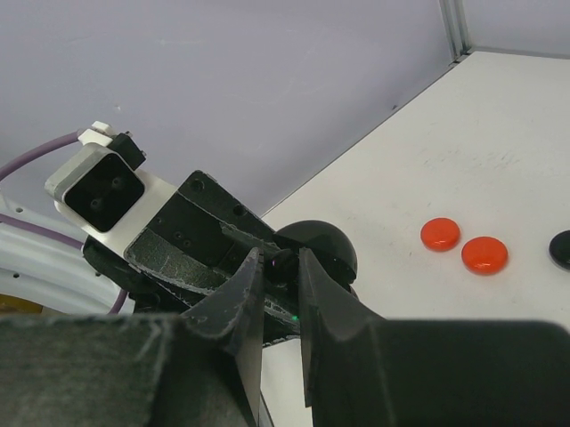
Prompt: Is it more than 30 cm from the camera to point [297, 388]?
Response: Yep

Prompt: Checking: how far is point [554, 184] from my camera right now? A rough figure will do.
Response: ~44 cm

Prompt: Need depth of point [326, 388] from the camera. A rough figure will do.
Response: ~6 cm

